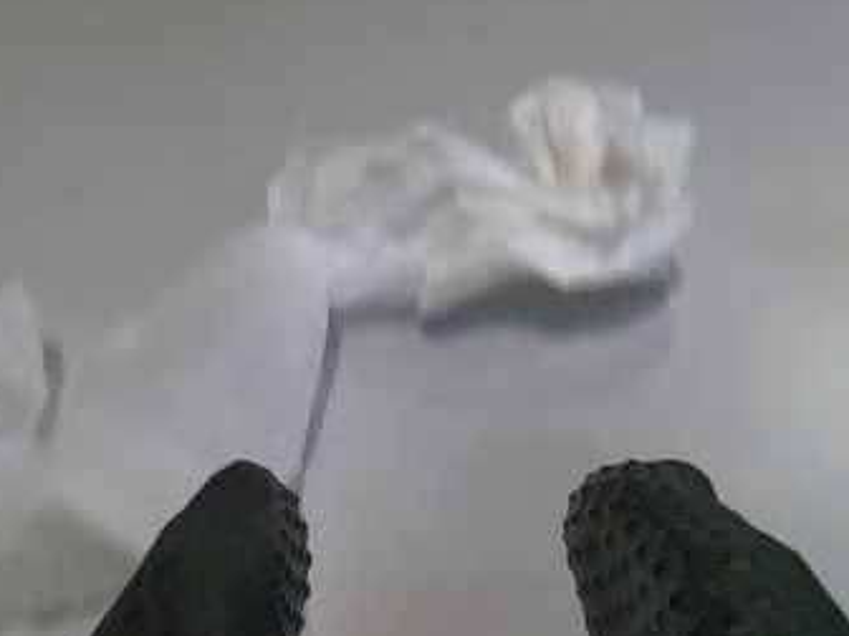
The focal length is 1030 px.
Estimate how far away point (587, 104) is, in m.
0.239
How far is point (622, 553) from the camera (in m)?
0.091
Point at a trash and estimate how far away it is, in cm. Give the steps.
Position in the image: (428, 220)
Opposite edges: (298, 232), (689, 165)
Size in pixels = sqrt((689 - 298)**2 + (232 - 165)**2) = 397 px
True size ~ 9.1 cm
Depth = focal length * true size / size in pixels = 1030 * 9.1 / 397 = 23.6 cm
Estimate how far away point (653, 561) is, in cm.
8.3
